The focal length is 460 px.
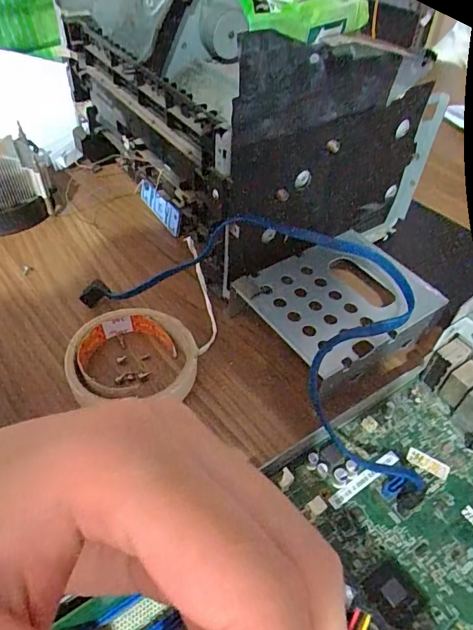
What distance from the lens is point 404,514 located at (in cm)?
26.3

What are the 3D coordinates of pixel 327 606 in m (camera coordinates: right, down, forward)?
(0.017, 0.054, 0.085)

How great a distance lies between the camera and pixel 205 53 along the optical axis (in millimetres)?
538

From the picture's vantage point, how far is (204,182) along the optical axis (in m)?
0.320

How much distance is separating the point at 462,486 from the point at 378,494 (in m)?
0.053

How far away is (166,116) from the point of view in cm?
34.8

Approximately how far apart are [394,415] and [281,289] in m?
0.118

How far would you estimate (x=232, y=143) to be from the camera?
280mm

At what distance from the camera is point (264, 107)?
10.99 inches

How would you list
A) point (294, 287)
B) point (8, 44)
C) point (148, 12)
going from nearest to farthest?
point (294, 287) → point (148, 12) → point (8, 44)

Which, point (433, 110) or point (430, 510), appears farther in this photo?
point (433, 110)

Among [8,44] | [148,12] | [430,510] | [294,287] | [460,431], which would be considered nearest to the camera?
[430,510]

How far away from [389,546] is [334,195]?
0.251m

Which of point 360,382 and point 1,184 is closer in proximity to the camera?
point 360,382

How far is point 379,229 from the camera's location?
1.511ft

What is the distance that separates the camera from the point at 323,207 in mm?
366

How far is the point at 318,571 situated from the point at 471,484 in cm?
23.6

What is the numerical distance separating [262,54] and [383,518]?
27.6cm

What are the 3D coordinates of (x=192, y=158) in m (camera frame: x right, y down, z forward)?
(-0.033, -0.118, 0.344)

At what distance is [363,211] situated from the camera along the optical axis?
414mm

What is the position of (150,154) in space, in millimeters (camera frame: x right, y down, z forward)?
(-74, -138, 393)

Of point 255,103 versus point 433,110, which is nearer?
point 255,103
